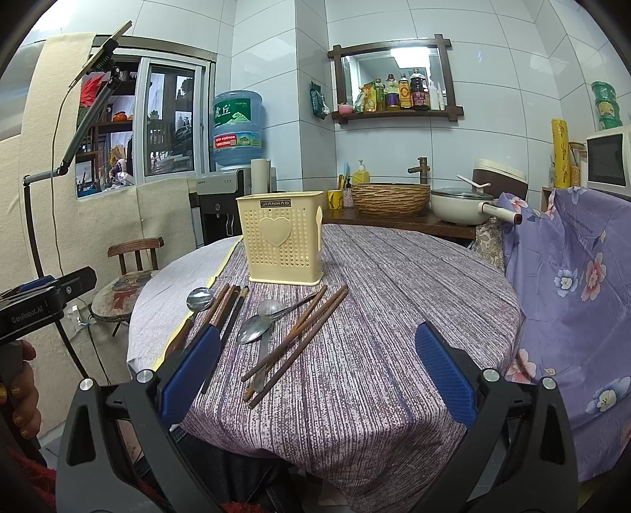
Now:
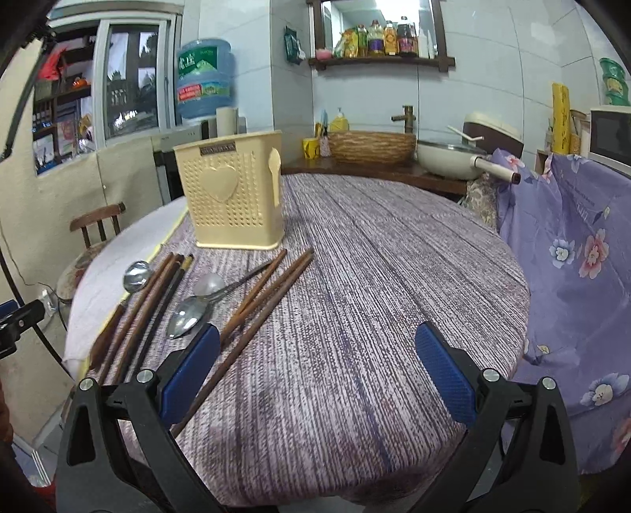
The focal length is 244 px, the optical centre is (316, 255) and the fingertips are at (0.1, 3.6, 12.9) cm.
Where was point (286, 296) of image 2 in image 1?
[331, 317]
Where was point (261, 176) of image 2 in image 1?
[310, 227]
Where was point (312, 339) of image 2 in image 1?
[353, 343]
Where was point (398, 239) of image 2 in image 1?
[413, 278]
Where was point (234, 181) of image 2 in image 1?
[287, 230]
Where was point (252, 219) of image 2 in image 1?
[301, 261]
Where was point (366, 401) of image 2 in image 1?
[393, 378]
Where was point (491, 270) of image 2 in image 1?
[487, 297]
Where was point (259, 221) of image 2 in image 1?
[306, 263]
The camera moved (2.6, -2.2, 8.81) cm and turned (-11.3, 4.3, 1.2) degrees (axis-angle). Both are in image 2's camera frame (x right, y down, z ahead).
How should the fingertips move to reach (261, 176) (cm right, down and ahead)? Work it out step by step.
Same point in image 1: (310, 227)
Lens distortion: too large to triangulate
Depth by eye ~ 27.1 cm
Right of the camera ~ -6.4 cm
Down from the camera ~ -9.3 cm
From the fingertips = (right, down, depth) - fingertips = (-6.4, -9.3, 27.1) - (0.1, 3.6, 12.9) = (-6.5, -12.9, 14.2) cm
Is that point where the fingertips would close? no
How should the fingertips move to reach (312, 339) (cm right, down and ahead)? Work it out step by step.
Same point in image 1: (353, 343)
Lens distortion: small
With the camera's turn undone = (353, 343) rotated by (11.3, -4.3, -1.2) degrees = (334, 291)
Disparity in y = 291 - 339 = -48 px
Pixels from centre = 291 - 255 = 36 px
Depth = (focal length * move down - pixels from centre * move ahead) / disparity = (244 * (-2.2) - 36 * 8.81) / (-48) = (-536.8 - 317.16) / (-48) = -853.96 / (-48) = 17.8 cm
Right of the camera ~ -0.3 cm
Down from the camera ~ 6.5 cm
From the fingertips = (right, down, depth) - fingertips = (-0.3, 6.5, 17.8) - (0.1, 3.6, 12.9) = (-0.4, 2.9, 4.9) cm
Is that point where the fingertips would close? no
